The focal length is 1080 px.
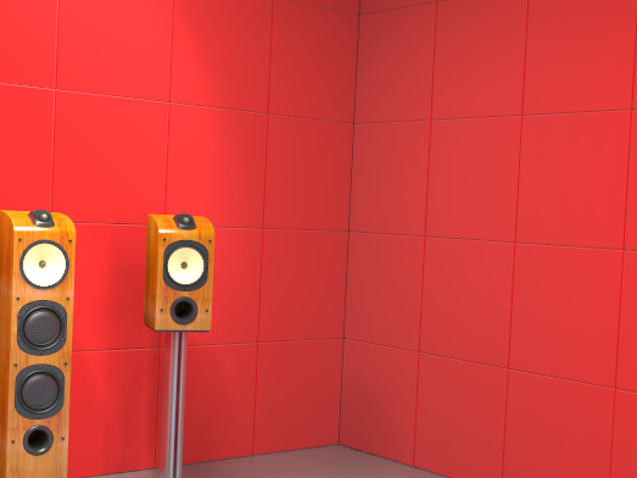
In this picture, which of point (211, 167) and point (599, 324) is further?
point (211, 167)

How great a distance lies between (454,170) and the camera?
452 centimetres

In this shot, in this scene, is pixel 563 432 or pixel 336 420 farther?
pixel 336 420

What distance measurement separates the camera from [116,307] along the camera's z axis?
14.0ft

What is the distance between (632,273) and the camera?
385 centimetres

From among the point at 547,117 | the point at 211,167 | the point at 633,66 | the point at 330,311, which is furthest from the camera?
the point at 330,311

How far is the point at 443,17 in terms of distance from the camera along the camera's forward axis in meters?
4.59

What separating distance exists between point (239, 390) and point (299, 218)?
0.81 meters

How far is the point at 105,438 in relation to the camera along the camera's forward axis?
4.27 m

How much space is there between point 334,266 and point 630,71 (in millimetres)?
1685

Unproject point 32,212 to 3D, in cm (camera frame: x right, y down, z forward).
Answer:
(-94, -9, 354)

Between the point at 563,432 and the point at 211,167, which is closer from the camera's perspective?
the point at 563,432

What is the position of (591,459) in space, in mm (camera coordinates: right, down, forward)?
(1002, 808, 3964)

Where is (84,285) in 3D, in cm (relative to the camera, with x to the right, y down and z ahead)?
(-91, 18, 418)

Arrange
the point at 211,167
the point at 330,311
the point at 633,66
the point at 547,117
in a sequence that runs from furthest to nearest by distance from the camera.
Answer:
1. the point at 330,311
2. the point at 211,167
3. the point at 547,117
4. the point at 633,66

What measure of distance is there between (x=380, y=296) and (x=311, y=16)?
1.29 metres

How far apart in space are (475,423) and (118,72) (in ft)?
6.58

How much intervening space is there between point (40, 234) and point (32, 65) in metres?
0.82

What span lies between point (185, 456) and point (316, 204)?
1261 mm

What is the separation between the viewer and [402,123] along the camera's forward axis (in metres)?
4.77

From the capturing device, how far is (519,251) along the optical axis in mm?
4247

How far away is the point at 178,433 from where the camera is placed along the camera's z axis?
153 inches

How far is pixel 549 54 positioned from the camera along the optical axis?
4154mm
